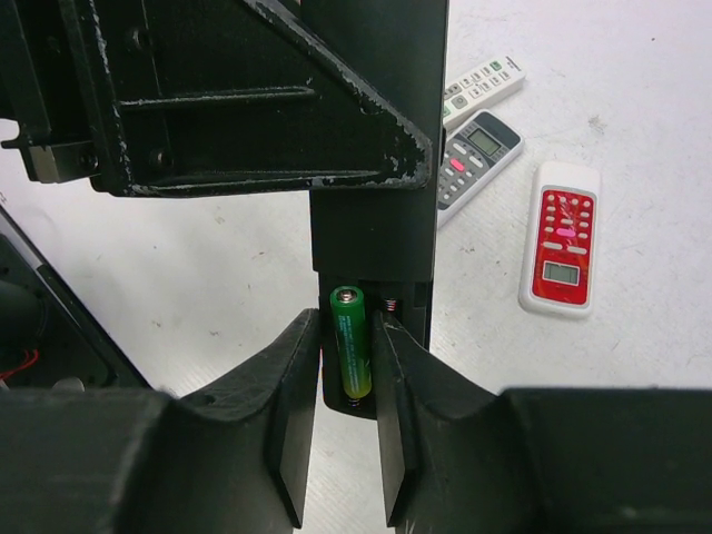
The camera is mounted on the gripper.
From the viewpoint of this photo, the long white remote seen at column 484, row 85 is 0.401 m away.
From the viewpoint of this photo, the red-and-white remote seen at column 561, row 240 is 0.351 m away.
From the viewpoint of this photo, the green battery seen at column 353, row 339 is 0.139 m away.
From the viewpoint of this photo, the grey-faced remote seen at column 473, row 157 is 0.380 m away.
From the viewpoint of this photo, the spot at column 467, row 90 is 0.402 m away.
